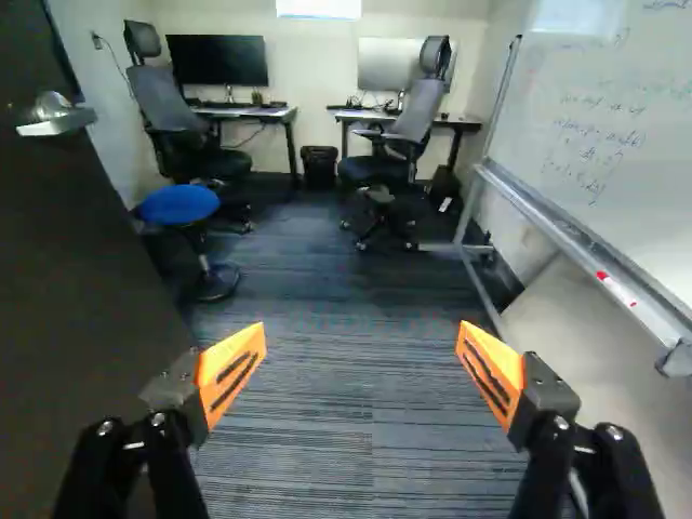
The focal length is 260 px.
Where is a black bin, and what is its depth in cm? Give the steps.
Pixel: (318, 157)
Edge pixels: (319, 146), (319, 189)
Span in pixels = 189 - 146 = 43 px
Physical span ≈ 41.6 cm
Distance from the camera = focal length × physical span / span in pixels = 260 × 41.6 / 43 = 251.5 cm
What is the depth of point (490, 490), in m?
0.834
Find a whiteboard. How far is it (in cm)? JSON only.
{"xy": [591, 134], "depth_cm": 76.3}
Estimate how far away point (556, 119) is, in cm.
91.2
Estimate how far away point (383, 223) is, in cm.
213.3
